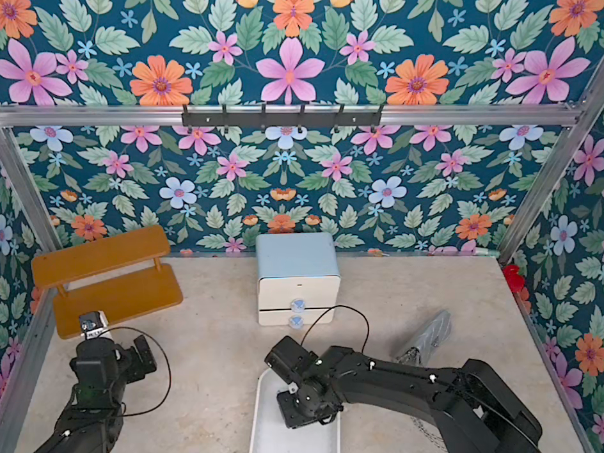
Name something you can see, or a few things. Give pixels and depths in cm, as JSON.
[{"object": "black hook rail", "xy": [341, 118], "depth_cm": 93.6}, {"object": "orange wooden shelf", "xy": [158, 288], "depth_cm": 116.1}, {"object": "red strawberry toy", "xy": [516, 281], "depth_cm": 119.2}, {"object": "grey-blue drawer cabinet", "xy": [297, 277], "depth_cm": 96.4}]
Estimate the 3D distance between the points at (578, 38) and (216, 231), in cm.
82.9
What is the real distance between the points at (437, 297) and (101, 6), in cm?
93.3
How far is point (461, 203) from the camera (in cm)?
113.9
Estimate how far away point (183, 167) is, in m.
1.066
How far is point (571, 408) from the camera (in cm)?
100.2
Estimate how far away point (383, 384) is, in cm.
60.2
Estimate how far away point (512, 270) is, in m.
1.201
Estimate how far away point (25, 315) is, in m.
1.143
